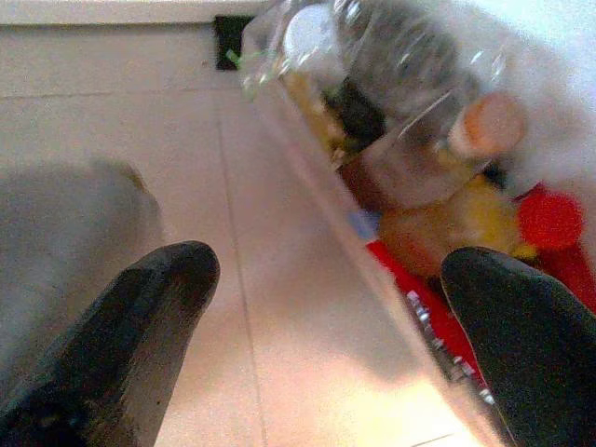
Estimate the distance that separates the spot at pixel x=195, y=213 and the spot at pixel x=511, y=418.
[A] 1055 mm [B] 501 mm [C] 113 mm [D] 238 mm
[B]
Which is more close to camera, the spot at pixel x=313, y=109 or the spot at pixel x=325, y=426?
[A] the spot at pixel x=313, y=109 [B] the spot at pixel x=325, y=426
[A]
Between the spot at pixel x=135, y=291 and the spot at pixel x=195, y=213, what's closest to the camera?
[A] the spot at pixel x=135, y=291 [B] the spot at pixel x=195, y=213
[A]
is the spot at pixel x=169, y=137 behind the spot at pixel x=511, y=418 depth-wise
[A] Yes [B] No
[A]
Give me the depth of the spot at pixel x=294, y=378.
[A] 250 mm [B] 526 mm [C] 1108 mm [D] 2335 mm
[B]
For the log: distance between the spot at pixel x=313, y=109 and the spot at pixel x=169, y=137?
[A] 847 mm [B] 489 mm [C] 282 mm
[C]
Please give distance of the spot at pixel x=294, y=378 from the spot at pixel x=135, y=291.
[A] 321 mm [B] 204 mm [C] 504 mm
[C]
